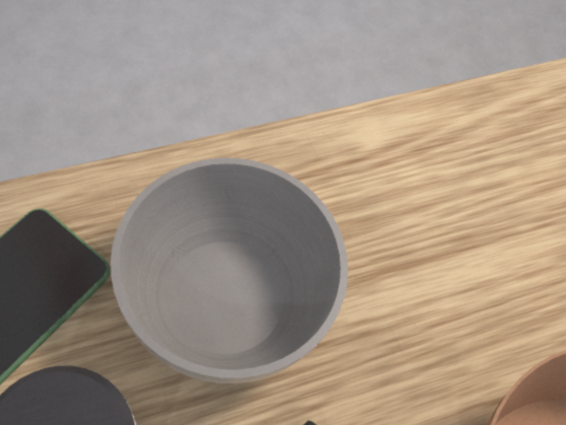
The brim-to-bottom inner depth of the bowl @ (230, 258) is 0.065m.
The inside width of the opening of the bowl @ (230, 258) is 0.134m.
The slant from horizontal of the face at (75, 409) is 0 degrees.
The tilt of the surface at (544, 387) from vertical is 15 degrees.
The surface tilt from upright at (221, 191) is 18 degrees.
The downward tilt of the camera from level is 61 degrees.
